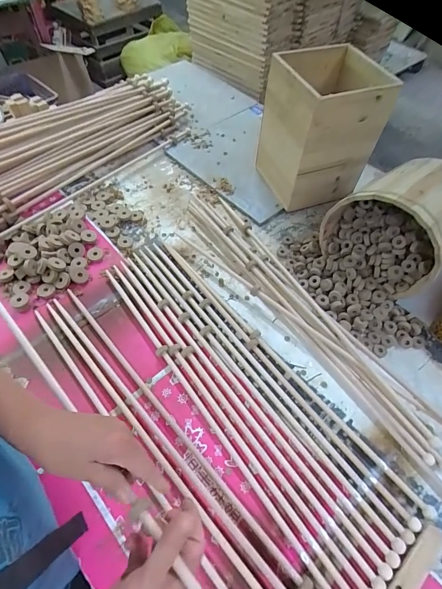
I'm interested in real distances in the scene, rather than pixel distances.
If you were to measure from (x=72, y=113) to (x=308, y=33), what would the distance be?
2.924 ft

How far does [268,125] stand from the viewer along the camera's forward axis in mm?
818

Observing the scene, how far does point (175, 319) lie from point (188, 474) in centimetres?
27.4

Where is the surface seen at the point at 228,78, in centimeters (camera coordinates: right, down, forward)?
(2.9, -82.6, 122.2)

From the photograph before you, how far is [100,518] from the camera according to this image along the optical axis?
0.475 meters

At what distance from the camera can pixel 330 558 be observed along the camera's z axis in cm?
45.3

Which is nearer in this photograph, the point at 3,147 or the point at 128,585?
the point at 128,585

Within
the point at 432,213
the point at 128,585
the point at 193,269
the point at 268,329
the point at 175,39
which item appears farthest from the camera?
the point at 175,39

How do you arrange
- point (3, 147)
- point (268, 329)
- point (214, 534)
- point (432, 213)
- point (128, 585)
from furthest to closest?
point (3, 147)
point (268, 329)
point (432, 213)
point (214, 534)
point (128, 585)

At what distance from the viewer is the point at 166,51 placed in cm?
219.7

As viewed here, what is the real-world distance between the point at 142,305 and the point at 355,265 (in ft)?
1.452

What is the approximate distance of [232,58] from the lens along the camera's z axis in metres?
1.129

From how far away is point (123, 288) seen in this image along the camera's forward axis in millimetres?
690

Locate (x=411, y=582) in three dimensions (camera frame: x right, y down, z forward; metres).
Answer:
(0.255, 0.386, 0.429)

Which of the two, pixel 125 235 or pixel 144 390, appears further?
pixel 125 235

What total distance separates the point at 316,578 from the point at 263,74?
133.3 centimetres

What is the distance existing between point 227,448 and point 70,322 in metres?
0.387

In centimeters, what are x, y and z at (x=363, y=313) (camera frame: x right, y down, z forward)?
(28.4, 3.8, 63.7)

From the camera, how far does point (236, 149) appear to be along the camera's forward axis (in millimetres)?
956

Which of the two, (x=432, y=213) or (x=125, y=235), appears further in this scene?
(x=125, y=235)

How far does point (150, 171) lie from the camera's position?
913 millimetres

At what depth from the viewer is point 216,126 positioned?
100.6 centimetres

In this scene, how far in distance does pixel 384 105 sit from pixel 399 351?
1.599 ft
